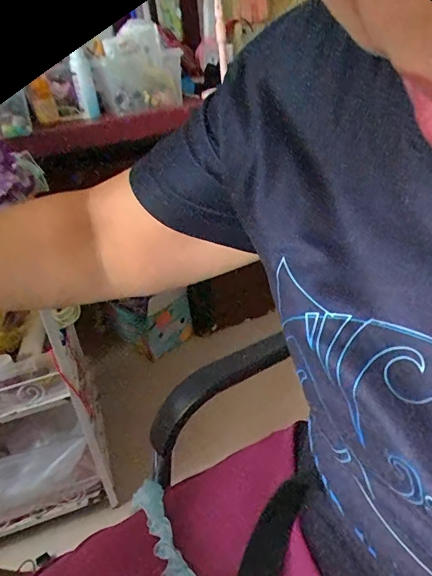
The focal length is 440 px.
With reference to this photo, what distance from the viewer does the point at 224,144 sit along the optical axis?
27.4 cm

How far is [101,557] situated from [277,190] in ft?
1.267

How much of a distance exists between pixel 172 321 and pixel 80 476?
0.608m

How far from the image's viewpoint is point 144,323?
1.350 m

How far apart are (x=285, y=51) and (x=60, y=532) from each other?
40.74 inches

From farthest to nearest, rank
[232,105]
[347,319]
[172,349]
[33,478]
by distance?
[172,349] → [33,478] → [232,105] → [347,319]

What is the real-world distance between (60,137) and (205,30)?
1.737ft

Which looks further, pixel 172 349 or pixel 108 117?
pixel 172 349

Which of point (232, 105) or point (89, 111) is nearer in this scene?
point (232, 105)

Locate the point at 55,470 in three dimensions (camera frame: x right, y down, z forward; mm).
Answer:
(-334, 380, 920)

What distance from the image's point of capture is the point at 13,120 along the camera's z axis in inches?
32.02

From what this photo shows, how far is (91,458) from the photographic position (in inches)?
38.45

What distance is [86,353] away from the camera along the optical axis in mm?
1152

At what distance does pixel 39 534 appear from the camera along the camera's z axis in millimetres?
939

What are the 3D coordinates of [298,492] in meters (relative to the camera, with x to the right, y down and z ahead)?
(0.064, 0.158, 0.343)

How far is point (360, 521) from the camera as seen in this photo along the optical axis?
10.19 inches

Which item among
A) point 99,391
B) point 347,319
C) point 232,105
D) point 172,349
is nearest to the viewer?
point 347,319

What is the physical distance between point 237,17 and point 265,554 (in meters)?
1.425

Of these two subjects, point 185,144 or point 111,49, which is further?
point 111,49

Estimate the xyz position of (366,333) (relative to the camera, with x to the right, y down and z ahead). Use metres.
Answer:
(0.077, 0.023, 0.226)

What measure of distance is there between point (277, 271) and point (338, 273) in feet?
0.113

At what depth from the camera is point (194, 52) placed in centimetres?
130.8

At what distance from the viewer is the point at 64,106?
1.019 m
